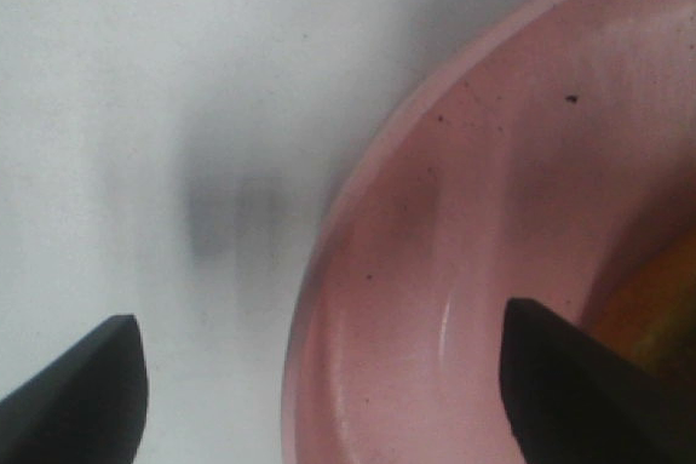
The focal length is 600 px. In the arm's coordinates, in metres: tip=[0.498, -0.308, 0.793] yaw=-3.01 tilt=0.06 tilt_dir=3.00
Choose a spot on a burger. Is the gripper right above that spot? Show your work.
Burger: pixel (665, 294)
Going straight down, the gripper lands at: (301, 275)
Error right in the picture ≈ 0.086 m
Error up in the picture ≈ -0.001 m
Picture right, in the arm's axes = (cos(yaw), sin(yaw)) = (cos(-3.01), sin(-3.01)) = (-0.991, -0.131)
Picture up, in the arm's axes = (-sin(yaw), cos(yaw)) = (0.131, -0.991)
Move = error right * picture right + error up * picture up = 0.086 * (-0.991, -0.131) + (-0.001) * (0.131, -0.991) = (-0.085, -0.010) m
New position = tip + move = (0.498, -0.308) + (-0.085, -0.010) = (0.413, -0.318) m
Distance to move = sqrt((-0.085)^2 + (-0.010)^2) = 0.086 m
Lined up (within 0.02 m)? 0.086 >= 0.02, so no
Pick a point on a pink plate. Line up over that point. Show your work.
Pink plate: pixel (432, 324)
Going straight down, the gripper lands at: (301, 275)
Error right in the picture ≈ 0.035 m
Error up in the picture ≈ -0.017 m
Picture right, in the arm's axes = (cos(yaw), sin(yaw)) = (cos(-3.01), sin(-3.01)) = (-0.991, -0.131)
Picture up, in the arm's axes = (-sin(yaw), cos(yaw)) = (0.131, -0.991)
Move = error right * picture right + error up * picture up = 0.035 * (-0.991, -0.131) + (-0.017) * (0.131, -0.991) = (-0.037, 0.012) m
New position = tip + move = (0.498, -0.308) + (-0.037, 0.012) = (0.461, -0.296) m
Distance to move = sqrt((-0.037)^2 + 0.012^2) = 0.039 m
Lined up to begin with (within 0.02 m)? 0.039 >= 0.02, so no
